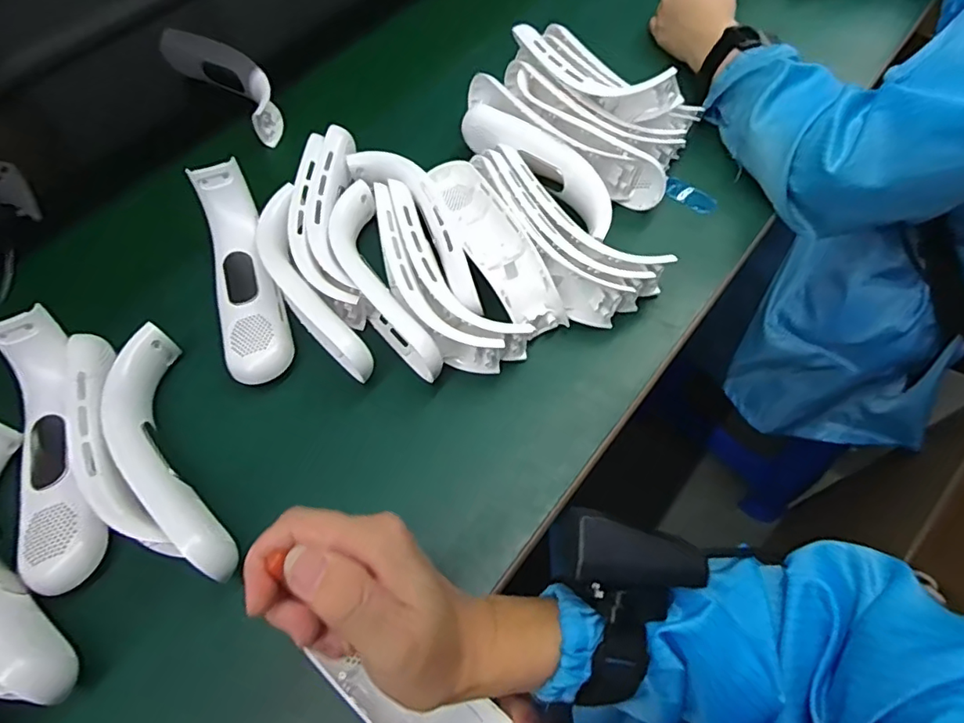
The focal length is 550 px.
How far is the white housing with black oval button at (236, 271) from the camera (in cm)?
44.4
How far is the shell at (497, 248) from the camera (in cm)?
46.1
